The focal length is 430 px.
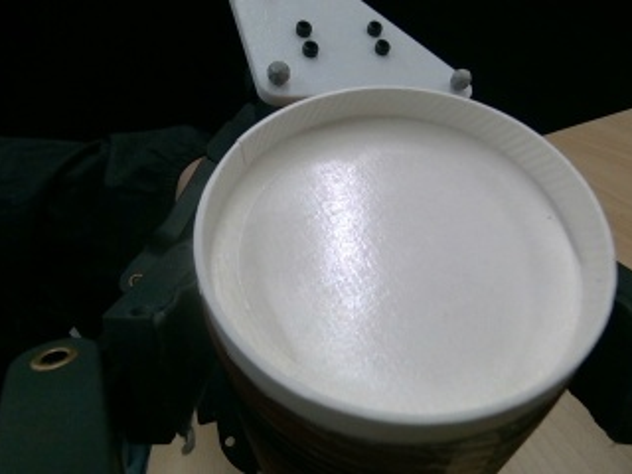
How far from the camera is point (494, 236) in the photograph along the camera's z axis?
0.077 meters

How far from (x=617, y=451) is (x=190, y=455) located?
24.6 cm

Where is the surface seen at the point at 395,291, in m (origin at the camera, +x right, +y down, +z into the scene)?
(0.013, 0.009, 0.070)

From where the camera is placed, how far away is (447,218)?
79 mm

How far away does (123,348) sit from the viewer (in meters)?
0.069

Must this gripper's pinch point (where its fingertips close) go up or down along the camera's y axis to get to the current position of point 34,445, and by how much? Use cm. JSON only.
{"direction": "down", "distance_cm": 1.8}

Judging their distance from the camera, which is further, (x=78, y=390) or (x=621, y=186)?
(x=621, y=186)

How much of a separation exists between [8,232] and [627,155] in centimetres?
55.8

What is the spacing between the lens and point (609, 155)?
43.9 centimetres

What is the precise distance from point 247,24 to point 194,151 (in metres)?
0.172

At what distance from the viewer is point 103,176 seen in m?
0.298

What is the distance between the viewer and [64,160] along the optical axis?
0.989 ft

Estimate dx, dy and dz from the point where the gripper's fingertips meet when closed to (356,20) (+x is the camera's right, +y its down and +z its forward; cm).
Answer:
(-0.3, -7.6, 2.5)

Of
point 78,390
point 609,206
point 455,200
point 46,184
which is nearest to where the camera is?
point 78,390

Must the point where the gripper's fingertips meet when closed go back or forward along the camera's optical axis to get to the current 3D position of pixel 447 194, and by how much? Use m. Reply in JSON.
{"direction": "back", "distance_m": 0.029}

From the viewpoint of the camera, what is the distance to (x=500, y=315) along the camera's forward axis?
0.223 feet

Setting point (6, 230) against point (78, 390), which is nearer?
point (78, 390)

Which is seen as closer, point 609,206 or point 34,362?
point 34,362

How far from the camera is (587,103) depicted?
1013mm

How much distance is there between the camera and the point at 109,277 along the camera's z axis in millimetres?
335

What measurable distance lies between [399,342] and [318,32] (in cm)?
10.5

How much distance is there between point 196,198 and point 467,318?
4.39 inches

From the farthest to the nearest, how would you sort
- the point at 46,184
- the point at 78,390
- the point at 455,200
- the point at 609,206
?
the point at 609,206, the point at 46,184, the point at 455,200, the point at 78,390

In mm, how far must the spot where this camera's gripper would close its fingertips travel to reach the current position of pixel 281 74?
60

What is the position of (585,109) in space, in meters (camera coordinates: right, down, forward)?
(0.671, -0.317, 1.021)

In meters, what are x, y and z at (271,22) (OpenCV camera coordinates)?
(-0.013, -0.064, 0.129)
